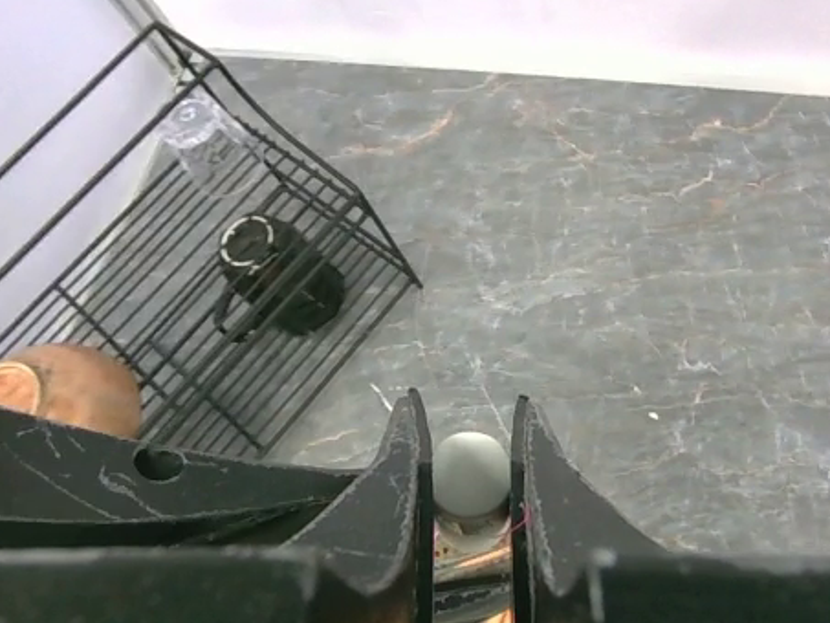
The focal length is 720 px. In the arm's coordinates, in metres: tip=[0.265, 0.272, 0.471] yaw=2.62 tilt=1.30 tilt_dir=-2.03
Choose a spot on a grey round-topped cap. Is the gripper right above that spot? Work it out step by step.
Grey round-topped cap: at (469, 471)
Spot straight below the gripper: (607, 585)
Offset right in the picture ≈ 0.001 m
Offset up in the picture ≈ -0.014 m, after correcting for the viewing angle (in raw pixels, the point is above the landing spot)
Picture right, in the arm's axes = (cos(yaw), sin(yaw)) = (cos(2.62), sin(2.62)) = (-0.867, 0.498)
Picture up, in the arm's axes = (-sin(yaw), cos(yaw)) = (-0.498, -0.867)
Move = offset right × picture right + offset up × picture up = 0.001 × (-0.867, 0.498) + (-0.014) × (-0.498, -0.867) = (0.006, 0.013) m
New position = tip + move = (0.265, 0.272) + (0.006, 0.013) = (0.271, 0.285) m
Length of the move = √(0.006² + 0.013²) = 0.014 m
Lined up (within 0.02 m)? 0.014 < 0.02, so yes
